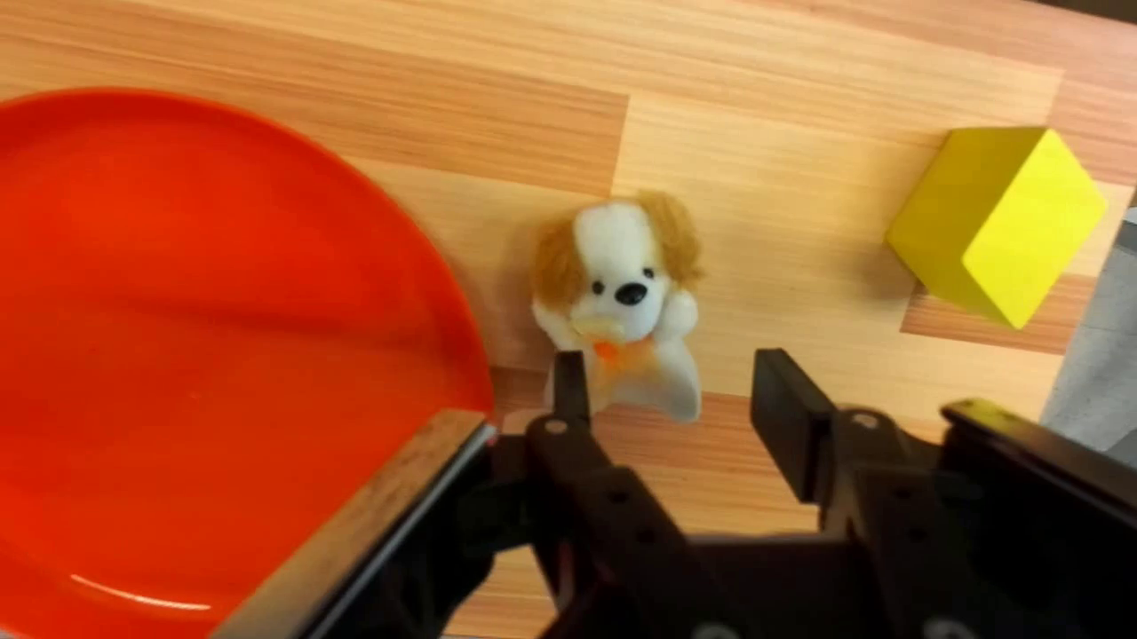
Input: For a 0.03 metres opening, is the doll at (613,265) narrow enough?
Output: no
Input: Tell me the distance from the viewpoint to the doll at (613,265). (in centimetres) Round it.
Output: 19 centimetres
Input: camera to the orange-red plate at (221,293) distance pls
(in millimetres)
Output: 198 millimetres
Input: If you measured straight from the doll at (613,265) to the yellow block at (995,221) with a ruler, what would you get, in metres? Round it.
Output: 0.10 metres
